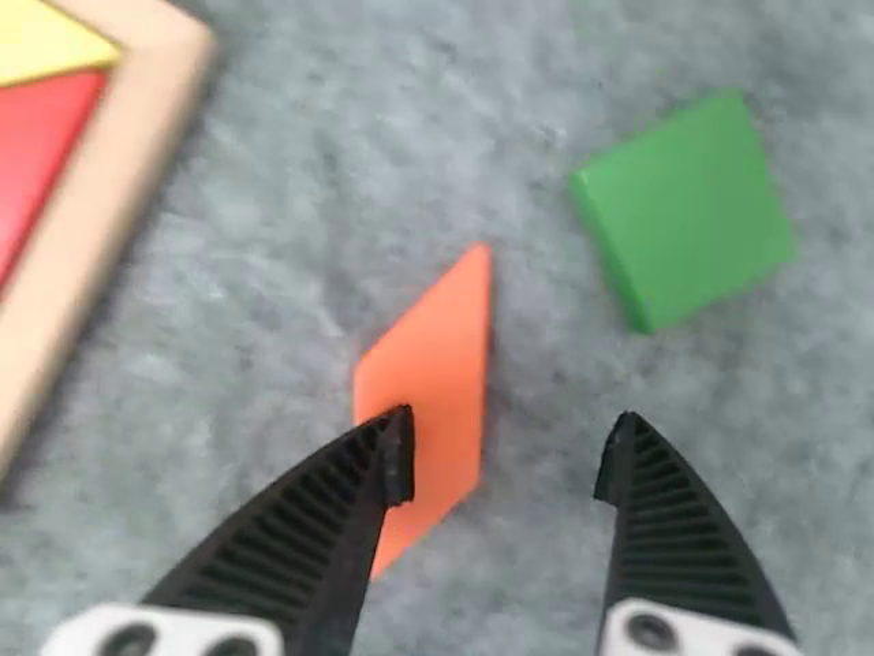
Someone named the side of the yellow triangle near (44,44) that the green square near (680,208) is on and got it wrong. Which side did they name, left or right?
Left

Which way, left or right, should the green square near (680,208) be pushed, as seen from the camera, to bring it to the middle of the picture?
Left

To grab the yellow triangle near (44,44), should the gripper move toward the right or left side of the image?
Left

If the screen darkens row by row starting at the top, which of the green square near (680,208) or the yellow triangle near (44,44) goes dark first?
The yellow triangle

